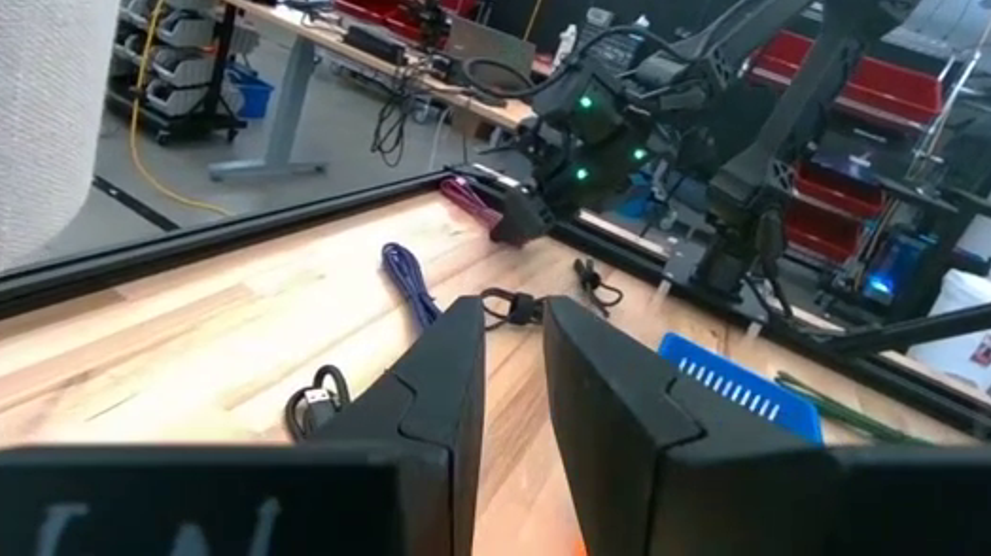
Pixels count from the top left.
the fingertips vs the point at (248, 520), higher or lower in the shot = higher
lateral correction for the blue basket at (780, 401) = right
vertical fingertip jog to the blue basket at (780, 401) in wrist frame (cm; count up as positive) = -22.4
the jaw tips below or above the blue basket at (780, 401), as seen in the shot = above
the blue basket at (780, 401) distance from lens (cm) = 45.1
